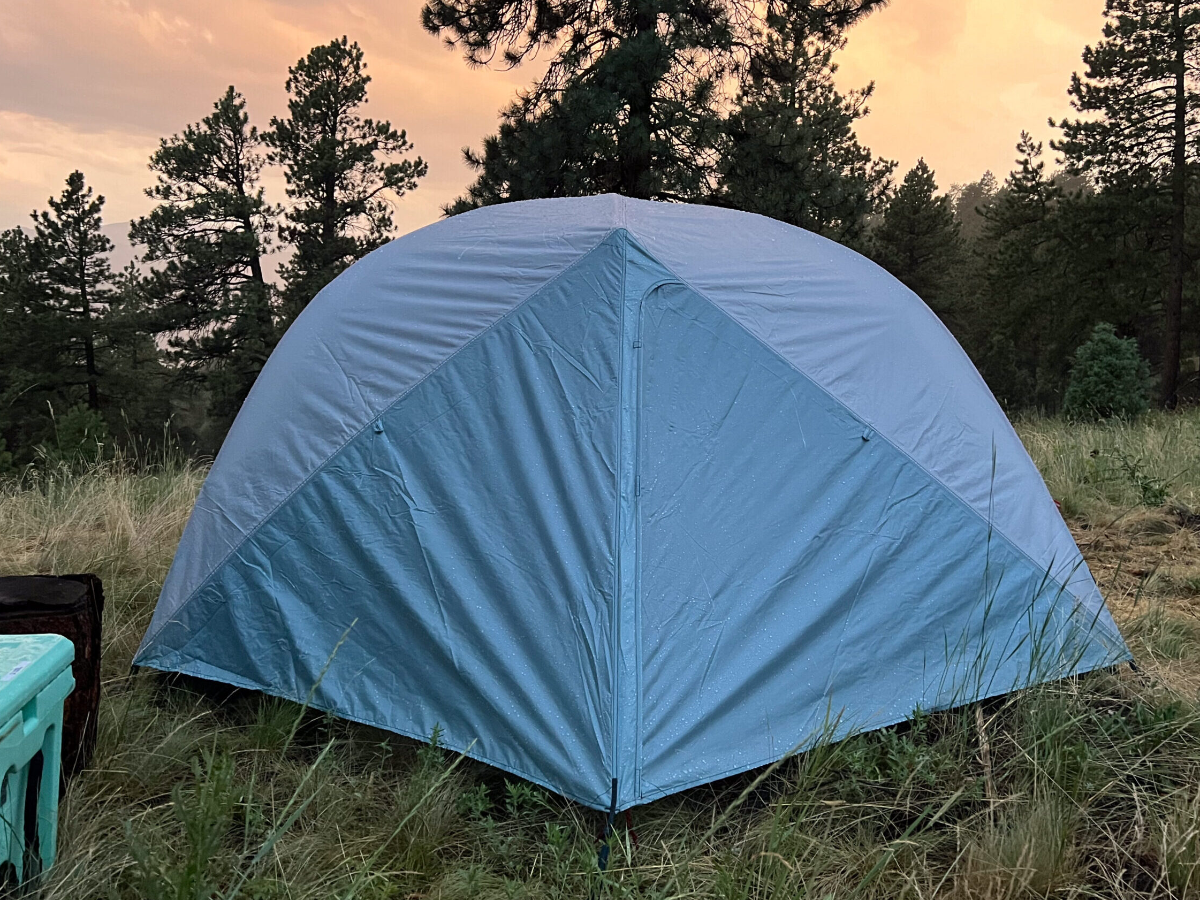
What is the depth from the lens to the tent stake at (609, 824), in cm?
189.1
